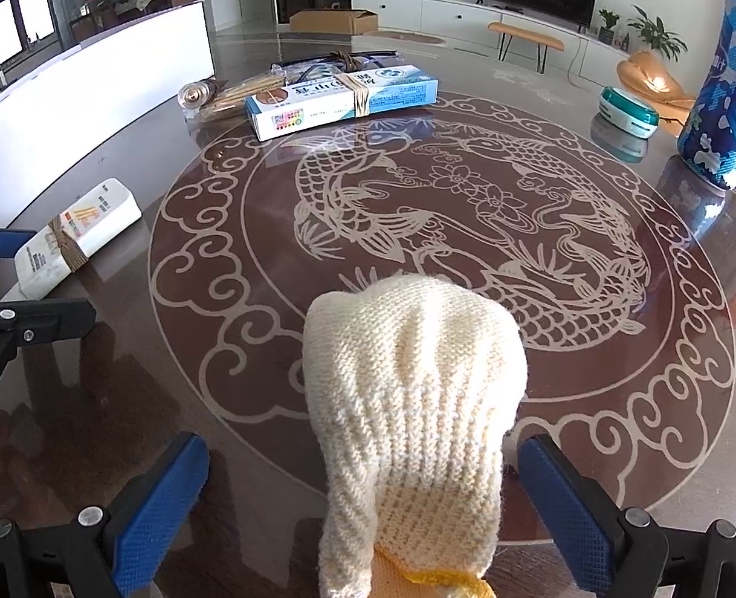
Query: What's the distance to the teal-white case at pixel (629, 111) from the camera position?
Result: approximately 28.1 centimetres
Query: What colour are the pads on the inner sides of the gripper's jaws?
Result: Blue.
Query: How far back from the lens is point (452, 15)?
Result: approximately 208.4 centimetres
Query: Determine whether point (345, 121) or the cream knitted glove at pixel (409, 416) is closer to the camera.
Result: the cream knitted glove at pixel (409, 416)
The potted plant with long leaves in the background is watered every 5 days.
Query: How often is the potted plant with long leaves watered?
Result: Every 5 days.
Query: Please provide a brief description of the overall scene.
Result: A gripper is positioned over a dark, glossy table decorated with fish, flowers and swirling motifs, with a knitted item in the foreground. Several small packaged items rest around the table. A living area with white cabinets, a television and potted plants is visible in the background.
Query: How far apart, point to point, are point (127, 389) and the cream knitted glove at pixel (409, 416)?
Result: approximately 11.2 centimetres
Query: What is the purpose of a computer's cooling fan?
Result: A cooling fan moves air through the computer to carry heat away from its components.
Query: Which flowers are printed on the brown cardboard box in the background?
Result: The cardboard box has no visible flowers; it appears plain.
